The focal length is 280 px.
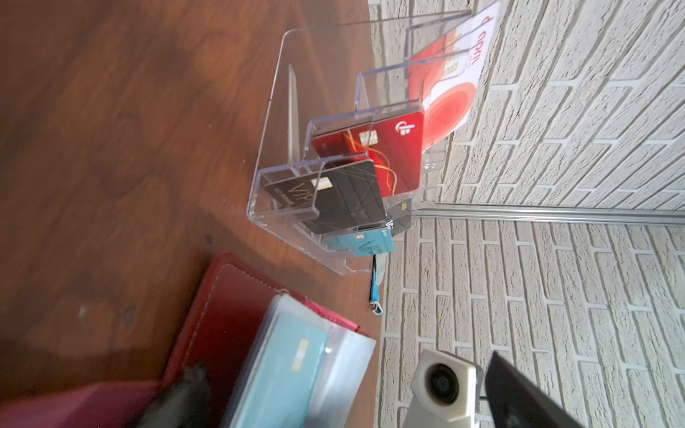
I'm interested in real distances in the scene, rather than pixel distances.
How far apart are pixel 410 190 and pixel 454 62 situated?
0.277ft

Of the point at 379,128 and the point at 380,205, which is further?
the point at 380,205

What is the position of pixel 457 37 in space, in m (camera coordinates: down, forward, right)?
(-0.085, 0.141, 0.059)

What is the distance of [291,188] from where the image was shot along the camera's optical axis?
0.469 feet

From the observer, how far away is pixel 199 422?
8.4 centimetres

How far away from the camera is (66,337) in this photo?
6.6 centimetres

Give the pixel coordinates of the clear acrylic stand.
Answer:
[276, 123]

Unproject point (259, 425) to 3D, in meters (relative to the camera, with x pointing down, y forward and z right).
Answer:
(0.057, 0.081, -0.024)

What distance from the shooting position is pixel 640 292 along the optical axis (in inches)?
27.62

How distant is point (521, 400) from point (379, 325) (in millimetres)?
643

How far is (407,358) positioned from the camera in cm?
74.7

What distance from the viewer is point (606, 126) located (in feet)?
1.802

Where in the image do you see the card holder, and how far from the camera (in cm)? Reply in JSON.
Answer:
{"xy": [233, 292], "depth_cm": 11.8}

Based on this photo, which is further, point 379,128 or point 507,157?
point 507,157

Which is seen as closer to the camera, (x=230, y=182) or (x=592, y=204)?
(x=230, y=182)

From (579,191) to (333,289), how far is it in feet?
2.645

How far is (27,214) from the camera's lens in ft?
0.193

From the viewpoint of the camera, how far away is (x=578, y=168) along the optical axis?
666 millimetres

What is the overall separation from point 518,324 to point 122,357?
34.02 inches

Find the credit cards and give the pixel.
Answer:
(290,353)
